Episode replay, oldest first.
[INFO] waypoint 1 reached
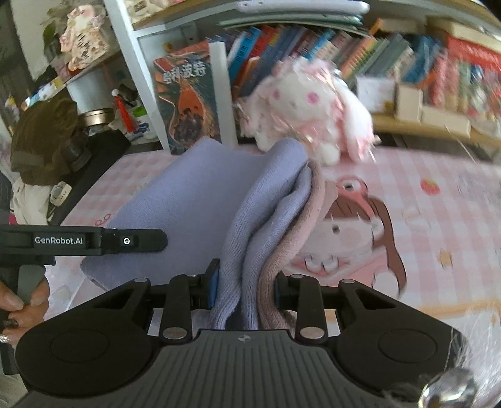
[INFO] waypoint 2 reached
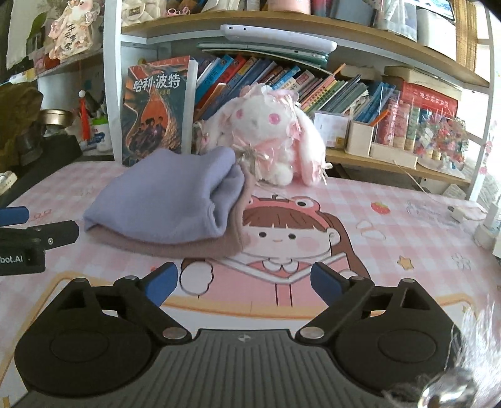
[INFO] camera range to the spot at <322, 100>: 47.1 cm
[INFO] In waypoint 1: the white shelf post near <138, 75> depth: 42.9 cm
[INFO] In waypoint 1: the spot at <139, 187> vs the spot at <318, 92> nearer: the spot at <318, 92>
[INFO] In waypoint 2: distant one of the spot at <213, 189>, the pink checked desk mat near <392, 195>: the pink checked desk mat near <392, 195>
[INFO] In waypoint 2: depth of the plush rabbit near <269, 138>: 37.4 cm
